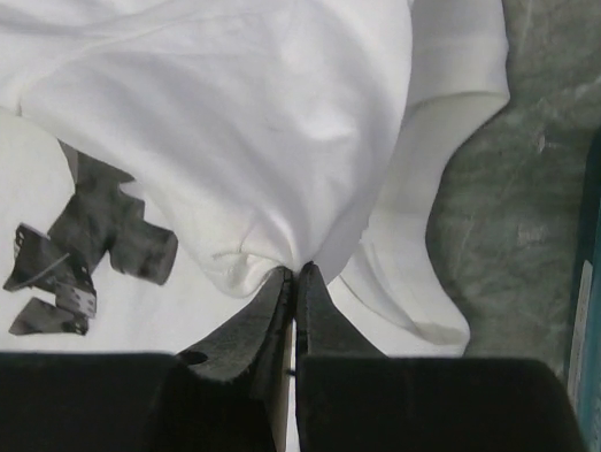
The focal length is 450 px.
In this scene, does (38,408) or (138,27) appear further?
(138,27)

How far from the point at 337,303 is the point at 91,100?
0.550 feet

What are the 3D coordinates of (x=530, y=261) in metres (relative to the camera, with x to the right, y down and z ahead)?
(0.129, 0.020, 0.248)

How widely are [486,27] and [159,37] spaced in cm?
16.1

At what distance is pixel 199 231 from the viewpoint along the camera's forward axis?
166mm

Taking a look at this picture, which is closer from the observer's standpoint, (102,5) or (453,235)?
(102,5)

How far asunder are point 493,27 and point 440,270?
13.2cm

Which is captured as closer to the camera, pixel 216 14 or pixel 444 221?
pixel 216 14

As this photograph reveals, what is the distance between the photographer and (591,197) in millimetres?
236

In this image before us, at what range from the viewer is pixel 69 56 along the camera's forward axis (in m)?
0.213

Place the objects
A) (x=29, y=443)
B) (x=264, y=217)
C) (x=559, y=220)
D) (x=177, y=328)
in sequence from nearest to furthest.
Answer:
(x=29, y=443) → (x=264, y=217) → (x=559, y=220) → (x=177, y=328)

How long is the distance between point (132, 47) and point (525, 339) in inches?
10.31

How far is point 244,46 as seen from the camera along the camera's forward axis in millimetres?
201

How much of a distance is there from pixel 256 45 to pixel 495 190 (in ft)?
0.478

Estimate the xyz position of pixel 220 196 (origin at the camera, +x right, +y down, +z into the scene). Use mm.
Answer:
(-29, -11, 163)

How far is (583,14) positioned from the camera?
0.215m

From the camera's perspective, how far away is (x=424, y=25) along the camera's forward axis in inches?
8.92

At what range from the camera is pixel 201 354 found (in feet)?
0.252

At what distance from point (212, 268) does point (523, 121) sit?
0.177 meters

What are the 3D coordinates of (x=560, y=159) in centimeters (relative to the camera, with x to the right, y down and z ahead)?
(13.8, -3.5, 23.3)

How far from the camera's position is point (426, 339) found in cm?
26.7

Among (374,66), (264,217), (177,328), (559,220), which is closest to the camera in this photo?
(264,217)

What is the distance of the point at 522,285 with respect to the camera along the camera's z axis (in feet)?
0.826
